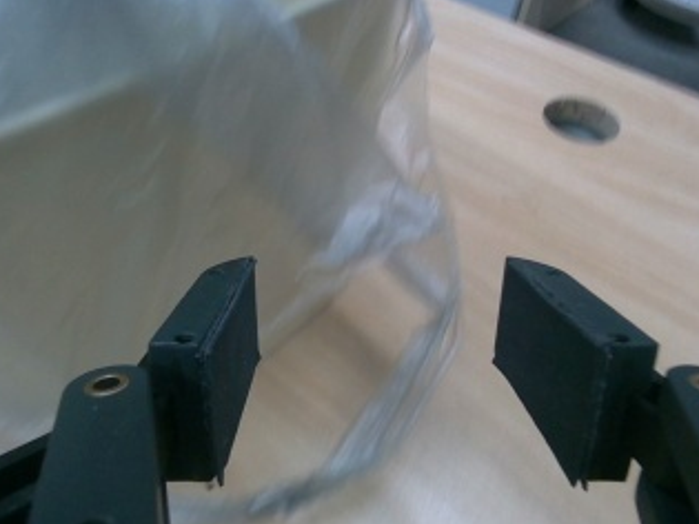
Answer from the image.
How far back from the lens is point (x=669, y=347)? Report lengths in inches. ~8.6 in
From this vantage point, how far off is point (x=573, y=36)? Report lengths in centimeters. ~157.6 cm
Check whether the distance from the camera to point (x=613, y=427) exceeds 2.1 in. yes
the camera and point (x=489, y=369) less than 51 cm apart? yes
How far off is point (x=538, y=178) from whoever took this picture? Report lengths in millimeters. ~286 mm
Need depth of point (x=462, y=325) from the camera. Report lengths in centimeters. ~22.3 cm
